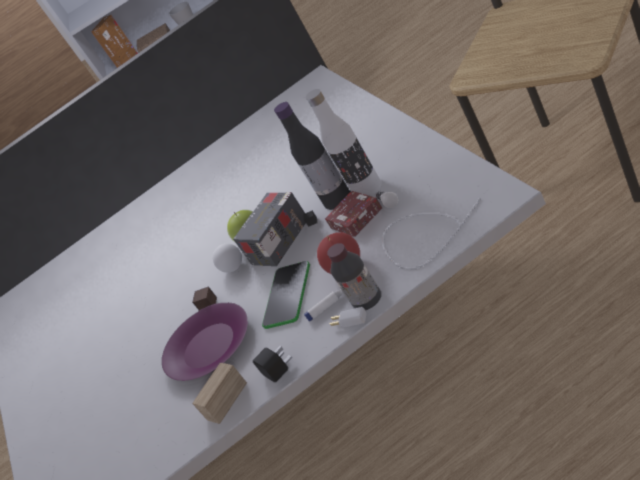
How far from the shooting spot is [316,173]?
1.65 metres

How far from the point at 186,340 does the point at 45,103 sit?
4.030ft

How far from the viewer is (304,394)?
2.50 metres

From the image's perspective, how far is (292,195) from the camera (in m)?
1.68

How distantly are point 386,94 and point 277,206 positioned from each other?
6.429 ft

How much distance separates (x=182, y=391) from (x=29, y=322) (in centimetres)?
59.0

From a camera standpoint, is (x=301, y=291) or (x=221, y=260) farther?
(x=221, y=260)

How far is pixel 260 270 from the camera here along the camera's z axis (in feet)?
5.47

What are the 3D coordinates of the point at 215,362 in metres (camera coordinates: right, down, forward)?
(-0.180, 0.211, 1.518)

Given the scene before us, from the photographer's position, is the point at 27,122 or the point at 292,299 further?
the point at 27,122

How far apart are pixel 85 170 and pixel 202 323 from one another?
63.1 cm

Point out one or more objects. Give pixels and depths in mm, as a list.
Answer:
- phone (286, 295): 1561 mm
- bottle (313, 159): 1630 mm

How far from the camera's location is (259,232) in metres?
1.63

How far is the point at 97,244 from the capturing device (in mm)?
2056

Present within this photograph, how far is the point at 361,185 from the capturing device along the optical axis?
5.442 ft

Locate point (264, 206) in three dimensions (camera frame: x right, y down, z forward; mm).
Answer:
(-106, -64, 1687)

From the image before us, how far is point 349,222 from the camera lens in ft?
5.24

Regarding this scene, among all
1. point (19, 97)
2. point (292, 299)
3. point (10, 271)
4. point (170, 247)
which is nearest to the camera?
point (292, 299)
